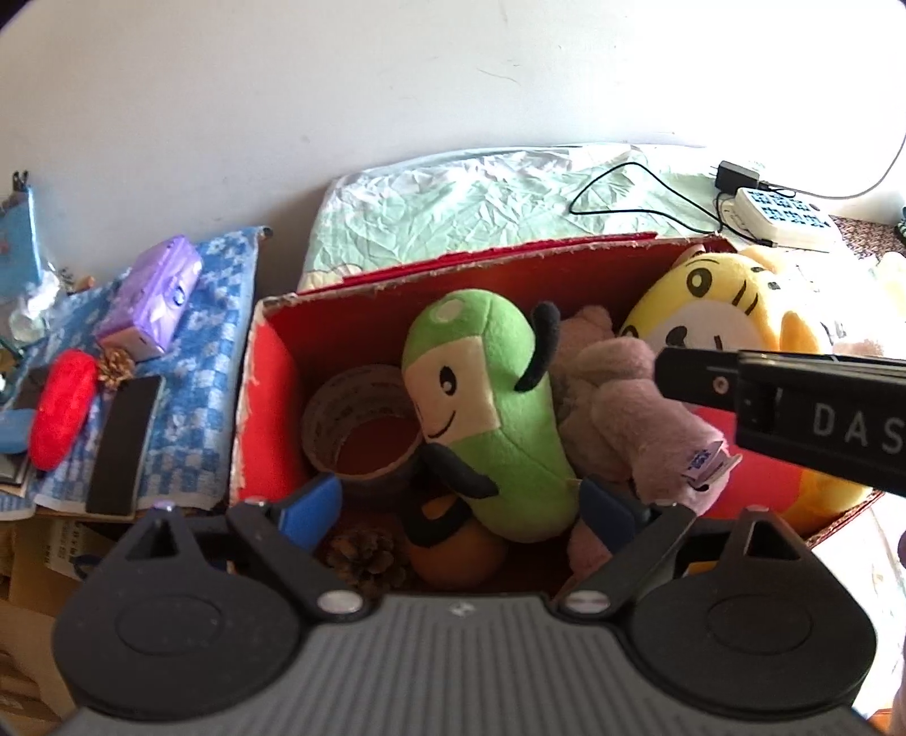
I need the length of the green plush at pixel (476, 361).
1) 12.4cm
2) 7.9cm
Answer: 1)
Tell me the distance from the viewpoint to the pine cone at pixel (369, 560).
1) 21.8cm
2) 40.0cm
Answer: 1)
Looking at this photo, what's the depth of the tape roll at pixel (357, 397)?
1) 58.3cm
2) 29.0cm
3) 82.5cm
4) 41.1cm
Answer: 2)
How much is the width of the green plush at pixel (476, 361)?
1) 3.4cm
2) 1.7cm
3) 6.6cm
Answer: 3)
